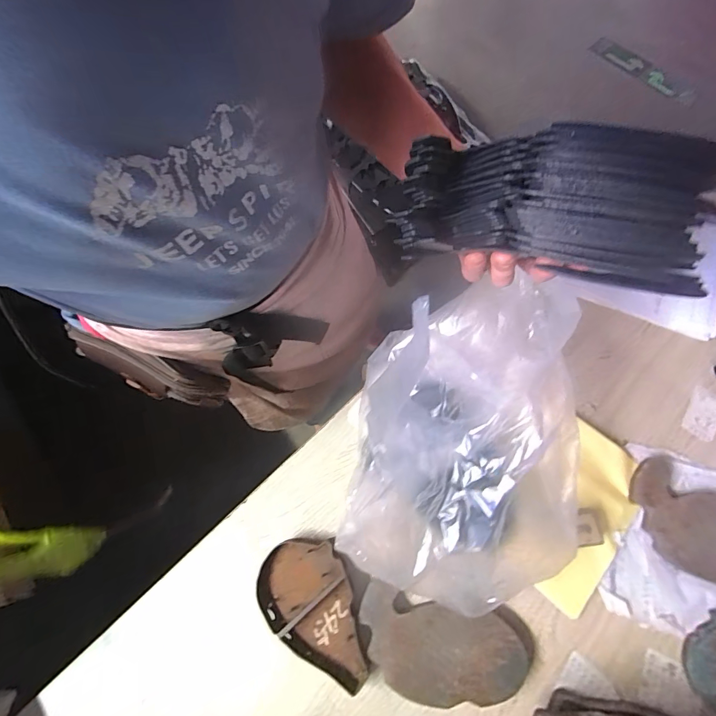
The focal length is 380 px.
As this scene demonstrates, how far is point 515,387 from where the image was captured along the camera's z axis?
0.34 meters

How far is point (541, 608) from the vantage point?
460mm

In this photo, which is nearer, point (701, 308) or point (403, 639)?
point (403, 639)

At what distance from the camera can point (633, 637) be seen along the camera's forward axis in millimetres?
441

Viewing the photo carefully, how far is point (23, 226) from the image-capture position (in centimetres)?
19.5

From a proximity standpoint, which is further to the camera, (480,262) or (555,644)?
(555,644)

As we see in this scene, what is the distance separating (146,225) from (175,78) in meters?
0.08

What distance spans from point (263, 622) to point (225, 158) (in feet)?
1.68

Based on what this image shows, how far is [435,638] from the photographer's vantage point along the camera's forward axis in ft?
1.44

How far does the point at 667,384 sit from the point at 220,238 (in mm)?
606

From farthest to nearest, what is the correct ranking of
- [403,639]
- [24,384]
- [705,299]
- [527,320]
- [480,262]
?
[24,384] > [705,299] > [403,639] > [527,320] > [480,262]

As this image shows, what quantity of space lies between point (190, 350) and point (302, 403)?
0.27 meters

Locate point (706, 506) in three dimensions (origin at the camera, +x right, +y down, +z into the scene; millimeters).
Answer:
(430, 179, 450)

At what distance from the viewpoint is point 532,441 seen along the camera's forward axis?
0.900 ft

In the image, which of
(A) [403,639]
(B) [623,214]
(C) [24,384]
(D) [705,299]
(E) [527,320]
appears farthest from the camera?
(C) [24,384]

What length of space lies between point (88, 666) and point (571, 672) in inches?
21.71

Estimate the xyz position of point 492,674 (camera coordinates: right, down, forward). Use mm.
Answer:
(147, 336, 424)

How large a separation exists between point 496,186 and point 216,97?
0.569 ft

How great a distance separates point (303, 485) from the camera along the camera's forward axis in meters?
0.52

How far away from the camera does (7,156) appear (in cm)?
16.1

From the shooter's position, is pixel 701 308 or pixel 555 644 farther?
pixel 701 308

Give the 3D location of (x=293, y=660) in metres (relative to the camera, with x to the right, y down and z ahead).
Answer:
(-0.070, 0.344, 0.470)

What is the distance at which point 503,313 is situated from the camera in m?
0.36
